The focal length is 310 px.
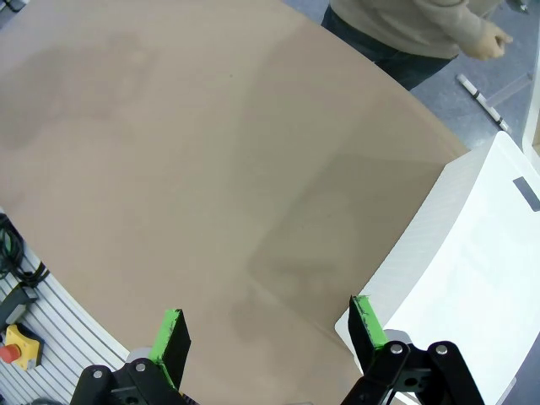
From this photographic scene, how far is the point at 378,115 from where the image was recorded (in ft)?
1.461

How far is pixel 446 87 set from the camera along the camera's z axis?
1.386m

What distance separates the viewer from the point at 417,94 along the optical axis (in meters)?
1.366

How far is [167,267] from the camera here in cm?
40.0

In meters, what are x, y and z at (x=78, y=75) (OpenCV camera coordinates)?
(-0.333, -0.231, 0.423)

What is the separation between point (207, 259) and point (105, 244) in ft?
0.510

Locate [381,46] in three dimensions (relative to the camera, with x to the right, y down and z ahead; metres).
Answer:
(0.252, -0.366, 0.595)

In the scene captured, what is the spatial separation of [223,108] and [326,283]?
0.292 metres

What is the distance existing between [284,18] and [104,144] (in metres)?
0.364

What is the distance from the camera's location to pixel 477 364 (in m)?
0.357

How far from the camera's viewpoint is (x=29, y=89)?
0.414 metres

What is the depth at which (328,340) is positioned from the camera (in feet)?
1.316

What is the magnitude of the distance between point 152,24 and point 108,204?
1.053 feet

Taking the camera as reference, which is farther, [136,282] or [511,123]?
[511,123]

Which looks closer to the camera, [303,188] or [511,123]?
[303,188]

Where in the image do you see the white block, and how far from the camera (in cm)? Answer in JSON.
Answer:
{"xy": [473, 279], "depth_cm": 36.9}

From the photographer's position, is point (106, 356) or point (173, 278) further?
point (106, 356)

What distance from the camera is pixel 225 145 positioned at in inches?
16.72
